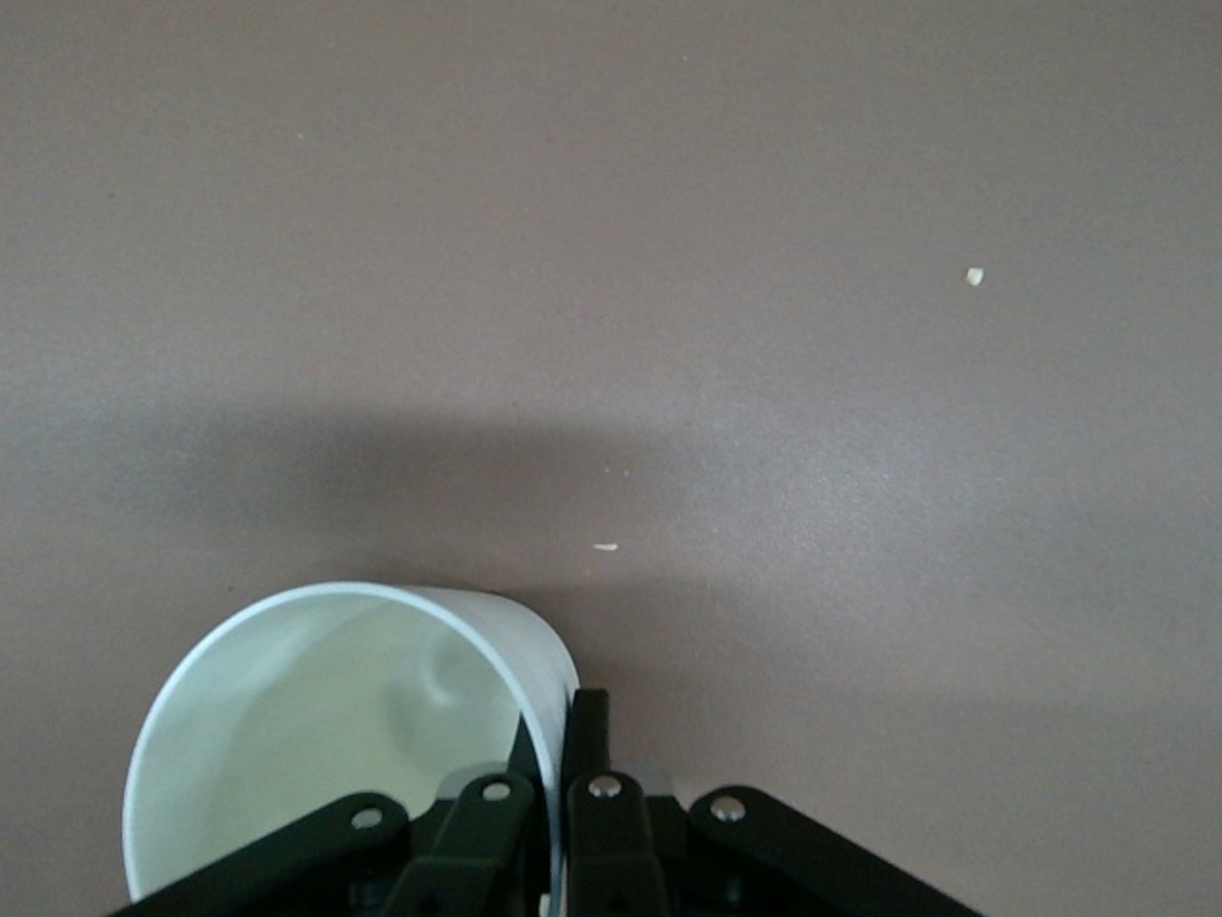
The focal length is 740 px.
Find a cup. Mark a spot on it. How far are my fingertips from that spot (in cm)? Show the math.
Where the fingertips would meet: pixel (567, 730), depth: about 16.4 cm
Cup: pixel (337, 688), depth: about 18.2 cm
Ahead = object depth - fingertip depth = 18.2 - 16.4 = 1.8 cm
Right of the fingertips: about -5.8 cm
Down from the fingertips: about -0.3 cm
Straight-line distance = sqrt(ahead^2 + right^2 + down^2) = sqrt(1.8^2 + (-5.8)^2 + (-0.3)^2) = 6.1 cm
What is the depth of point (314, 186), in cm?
20.4
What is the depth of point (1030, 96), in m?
0.204
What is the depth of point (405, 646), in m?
0.198
